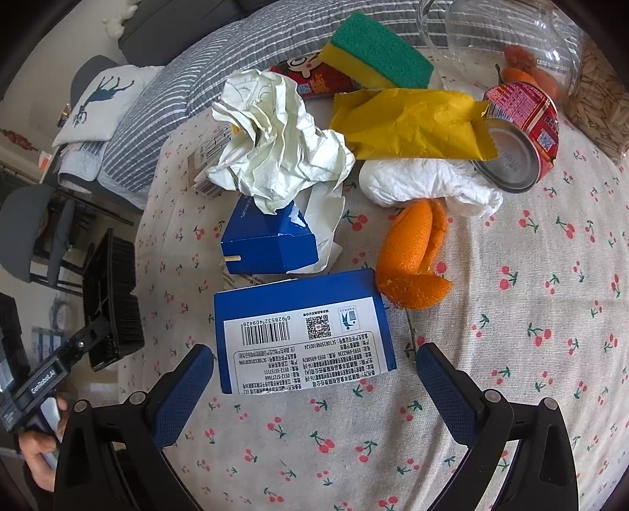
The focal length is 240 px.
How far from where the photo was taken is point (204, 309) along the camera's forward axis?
0.199m

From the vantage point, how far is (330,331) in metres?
0.119

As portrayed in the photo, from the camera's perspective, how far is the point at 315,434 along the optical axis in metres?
0.138

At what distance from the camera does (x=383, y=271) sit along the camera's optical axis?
120 millimetres

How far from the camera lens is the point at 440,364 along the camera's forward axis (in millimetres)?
86

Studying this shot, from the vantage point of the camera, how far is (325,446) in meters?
0.133

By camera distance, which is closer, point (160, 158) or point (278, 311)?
point (278, 311)

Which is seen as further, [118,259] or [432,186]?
[118,259]

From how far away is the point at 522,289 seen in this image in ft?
0.342

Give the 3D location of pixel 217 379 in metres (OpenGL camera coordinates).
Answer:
(-0.082, -0.087, -0.178)

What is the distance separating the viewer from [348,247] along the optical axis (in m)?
0.160

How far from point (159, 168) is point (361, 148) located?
14.15 inches

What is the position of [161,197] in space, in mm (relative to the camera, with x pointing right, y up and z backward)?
(-225, 114, -288)

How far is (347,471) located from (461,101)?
24.0 cm

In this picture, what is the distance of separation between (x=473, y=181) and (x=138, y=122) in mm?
657

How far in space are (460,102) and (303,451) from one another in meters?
0.243

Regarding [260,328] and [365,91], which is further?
[365,91]

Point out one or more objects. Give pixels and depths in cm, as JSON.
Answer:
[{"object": "blue box", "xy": [303, 334], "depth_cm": 11.9}]
